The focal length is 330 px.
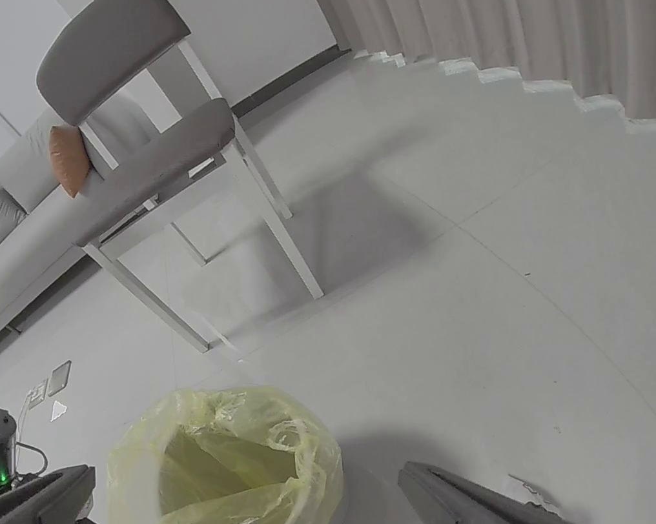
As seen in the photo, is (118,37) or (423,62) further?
(423,62)

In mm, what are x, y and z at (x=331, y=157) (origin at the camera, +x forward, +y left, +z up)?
(1234, -21, 383)

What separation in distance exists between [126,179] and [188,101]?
1.64 meters

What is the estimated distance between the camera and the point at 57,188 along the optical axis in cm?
138.4

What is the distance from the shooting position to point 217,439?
1.189ft

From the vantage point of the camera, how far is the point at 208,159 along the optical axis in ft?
1.67

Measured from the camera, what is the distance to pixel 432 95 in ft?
4.24

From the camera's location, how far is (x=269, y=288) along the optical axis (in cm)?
87.6

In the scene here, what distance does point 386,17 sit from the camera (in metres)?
1.52

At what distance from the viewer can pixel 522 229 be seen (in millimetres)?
711

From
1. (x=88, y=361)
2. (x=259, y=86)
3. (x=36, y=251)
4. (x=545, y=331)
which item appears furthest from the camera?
(x=259, y=86)

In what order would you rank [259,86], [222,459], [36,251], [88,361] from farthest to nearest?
[259,86] > [36,251] > [88,361] > [222,459]

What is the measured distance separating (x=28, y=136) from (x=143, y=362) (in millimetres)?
1567

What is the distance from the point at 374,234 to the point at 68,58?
881 mm

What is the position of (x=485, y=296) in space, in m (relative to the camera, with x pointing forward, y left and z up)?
(0.640, -0.307, -0.060)

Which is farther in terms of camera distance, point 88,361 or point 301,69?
point 301,69

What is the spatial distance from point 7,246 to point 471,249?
2071 mm

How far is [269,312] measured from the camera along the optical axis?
2.687ft

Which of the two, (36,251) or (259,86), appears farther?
(259,86)

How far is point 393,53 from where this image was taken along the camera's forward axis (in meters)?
1.68

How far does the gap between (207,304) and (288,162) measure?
698 mm

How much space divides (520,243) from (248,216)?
33.58 inches

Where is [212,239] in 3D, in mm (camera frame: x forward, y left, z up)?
(1176, 421, 91)
